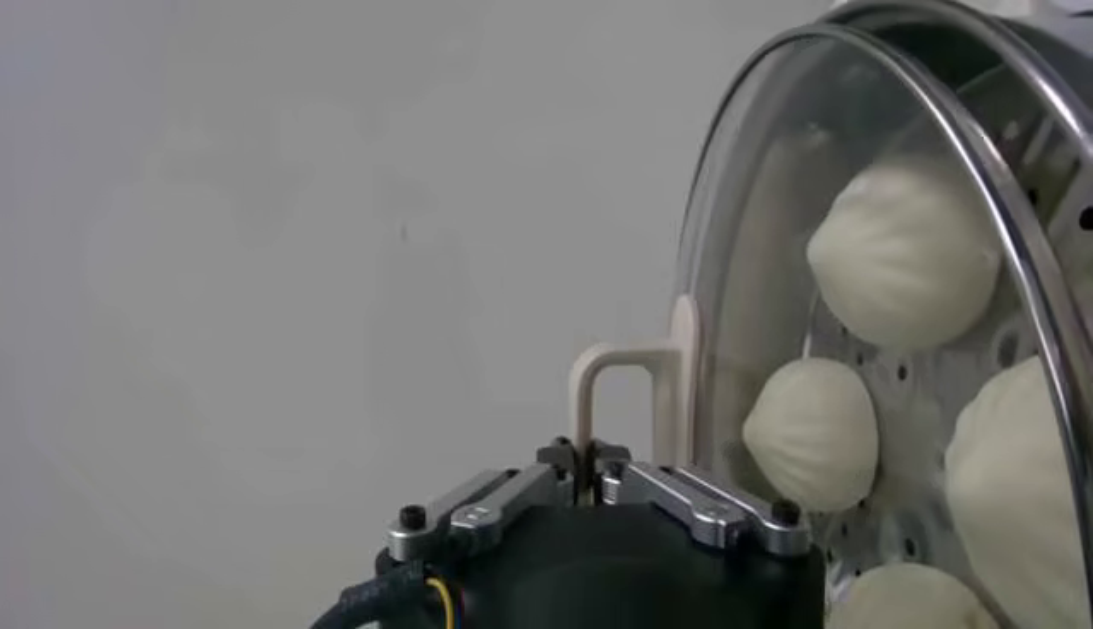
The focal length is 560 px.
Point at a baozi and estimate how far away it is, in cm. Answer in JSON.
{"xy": [810, 424], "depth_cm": 26.6}
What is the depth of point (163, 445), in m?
0.543
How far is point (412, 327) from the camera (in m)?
0.535
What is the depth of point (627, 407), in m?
0.536
